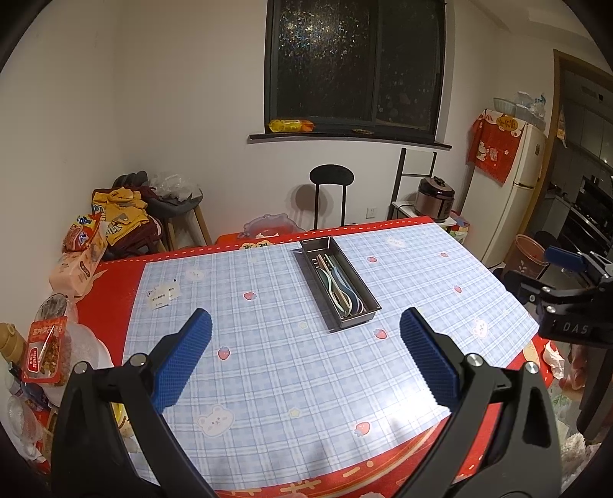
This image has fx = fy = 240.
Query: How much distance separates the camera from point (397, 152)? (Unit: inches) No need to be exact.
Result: 59 in
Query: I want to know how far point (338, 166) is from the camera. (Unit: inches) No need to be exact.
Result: 50 in
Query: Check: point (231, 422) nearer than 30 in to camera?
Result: Yep
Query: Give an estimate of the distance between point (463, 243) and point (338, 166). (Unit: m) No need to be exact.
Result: 1.54 m
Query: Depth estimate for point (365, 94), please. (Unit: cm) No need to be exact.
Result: 132 cm
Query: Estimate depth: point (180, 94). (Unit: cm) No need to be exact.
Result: 92 cm
